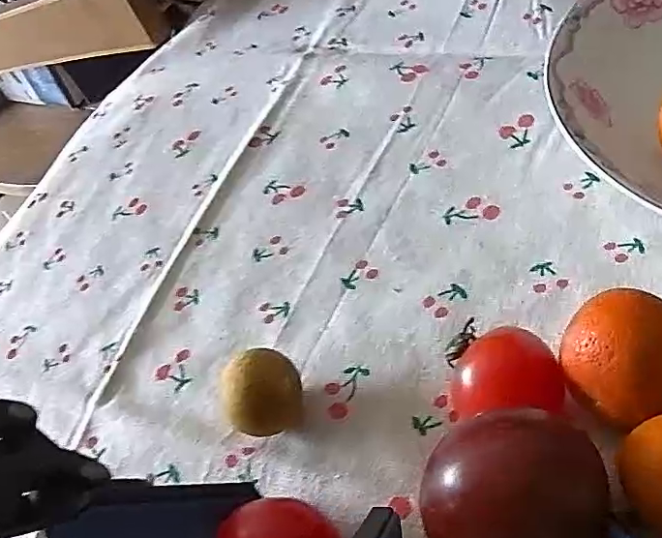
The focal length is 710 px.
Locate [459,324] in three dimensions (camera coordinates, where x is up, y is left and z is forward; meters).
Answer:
(-0.015, -0.035, 0.197)

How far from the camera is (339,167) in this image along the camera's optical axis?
10.32 inches

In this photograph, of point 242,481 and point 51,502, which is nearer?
point 51,502

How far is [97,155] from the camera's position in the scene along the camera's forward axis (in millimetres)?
338

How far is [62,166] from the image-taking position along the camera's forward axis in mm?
346

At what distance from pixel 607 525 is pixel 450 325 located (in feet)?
0.28

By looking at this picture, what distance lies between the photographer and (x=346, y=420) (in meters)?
0.19

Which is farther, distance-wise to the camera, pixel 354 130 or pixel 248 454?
pixel 354 130

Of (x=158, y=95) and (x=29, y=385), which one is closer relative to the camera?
(x=29, y=385)

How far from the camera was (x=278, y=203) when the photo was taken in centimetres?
26.0

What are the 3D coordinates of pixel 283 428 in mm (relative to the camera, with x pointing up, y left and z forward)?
(-42, 13, 188)

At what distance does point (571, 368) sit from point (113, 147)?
0.26 m

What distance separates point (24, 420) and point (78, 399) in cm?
7.6

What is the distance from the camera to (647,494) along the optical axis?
0.413ft

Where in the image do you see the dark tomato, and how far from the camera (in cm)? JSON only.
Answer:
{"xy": [515, 496], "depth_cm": 11.9}

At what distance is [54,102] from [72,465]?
709 millimetres

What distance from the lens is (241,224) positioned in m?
0.26

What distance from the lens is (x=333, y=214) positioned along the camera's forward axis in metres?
0.25
